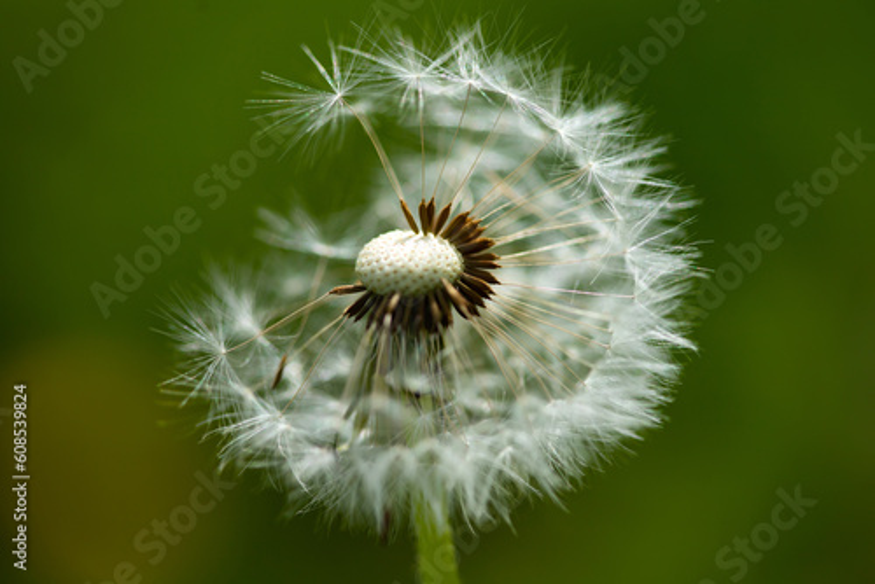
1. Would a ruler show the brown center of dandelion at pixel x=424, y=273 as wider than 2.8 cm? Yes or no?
no
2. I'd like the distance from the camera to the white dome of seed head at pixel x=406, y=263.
10.2 cm
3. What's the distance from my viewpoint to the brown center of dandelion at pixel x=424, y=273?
10.2 cm
